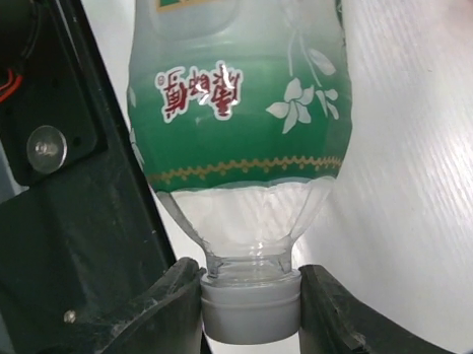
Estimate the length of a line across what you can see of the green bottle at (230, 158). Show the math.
Actual span ≈ 5.5 cm
Endpoints: (138, 158), (342, 158)
Span in the image = 342 − 138 = 204 px
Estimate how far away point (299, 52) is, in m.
0.106
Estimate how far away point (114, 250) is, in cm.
27.2
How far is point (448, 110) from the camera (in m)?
0.216
